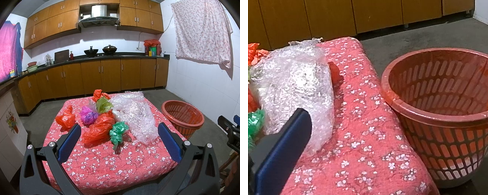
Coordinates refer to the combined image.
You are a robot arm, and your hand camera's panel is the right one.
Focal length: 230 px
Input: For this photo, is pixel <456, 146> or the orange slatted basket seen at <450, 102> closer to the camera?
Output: pixel <456, 146>
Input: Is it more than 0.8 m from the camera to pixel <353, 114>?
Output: nope
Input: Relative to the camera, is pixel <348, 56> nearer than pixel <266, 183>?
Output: nope
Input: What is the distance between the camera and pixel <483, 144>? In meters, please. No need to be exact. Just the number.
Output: 0.41
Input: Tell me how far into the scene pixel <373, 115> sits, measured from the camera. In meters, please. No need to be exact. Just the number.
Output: 0.40
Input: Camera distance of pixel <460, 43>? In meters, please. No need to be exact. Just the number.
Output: 1.61
